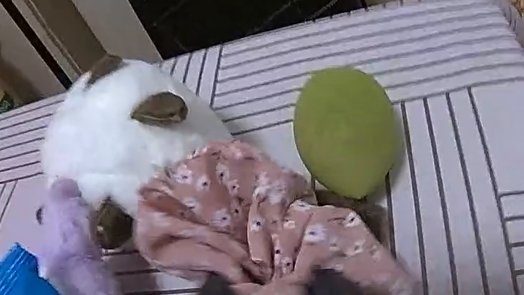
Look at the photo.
> To drag the white plush at (118, 135) across to the pink floral cloth at (245, 212), does it go up or down in the image?
Down.
> Which direction, right or left, would a robot push the pink floral cloth at (245, 212) to get it to the white plush at (118, 135)?
Left.
> What vertical direction in the picture is the green egg-shaped plush at (342, 131) from the pink floral cloth at (245, 212), up or down?
Up.
> Going by the image alone, is the green egg-shaped plush at (342, 131) on the right or the left of the white plush at (118, 135)?
Right.
> Would you say the green egg-shaped plush at (342, 131) is wider than 50 mm? Answer yes or no.
No.
